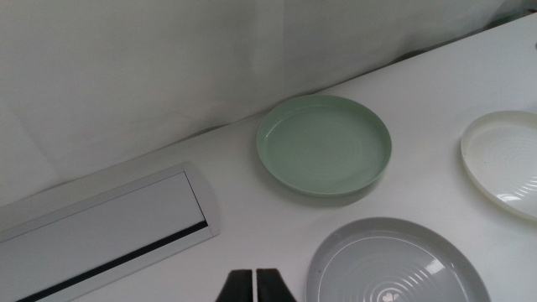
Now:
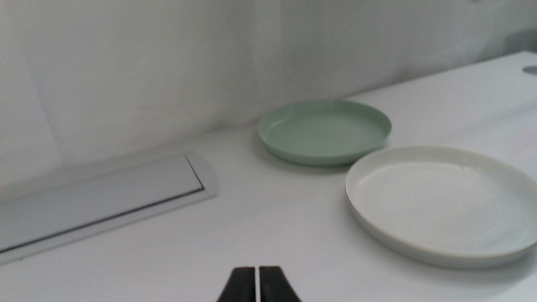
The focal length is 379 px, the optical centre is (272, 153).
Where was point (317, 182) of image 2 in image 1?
[314, 220]
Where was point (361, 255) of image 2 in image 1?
out of view
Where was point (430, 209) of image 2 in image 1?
[415, 264]
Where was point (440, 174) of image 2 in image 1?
[429, 220]
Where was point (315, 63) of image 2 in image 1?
[317, 54]
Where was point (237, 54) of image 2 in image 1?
[232, 62]
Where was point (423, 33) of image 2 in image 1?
[437, 3]
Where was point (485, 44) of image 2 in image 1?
[503, 1]
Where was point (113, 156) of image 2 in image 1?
[113, 170]
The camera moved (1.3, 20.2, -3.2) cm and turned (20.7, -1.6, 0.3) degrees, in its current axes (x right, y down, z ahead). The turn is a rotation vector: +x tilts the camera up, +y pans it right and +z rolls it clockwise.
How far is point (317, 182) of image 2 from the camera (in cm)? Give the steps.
In image 1: (314, 220)
Lens distortion: small
With the camera's turn undone = (314, 220) rotated by (-20.7, 1.6, -0.3) degrees = (333, 379)
Shift in y = 379 - 182 = 197 px
Pixels from centre = 379 - 153 = 226 px
Depth = (focal length * move down - pixels from centre * move ahead) / shift = (379 * 20.2 - 226 * (-3.2)) / 197 = (7655.8 - (-723.2)) / 197 = 8379 / 197 = 42.5 cm
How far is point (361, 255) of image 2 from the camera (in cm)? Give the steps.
In image 1: out of view, so can't triangulate
Depth by eye ~ 33.7 cm
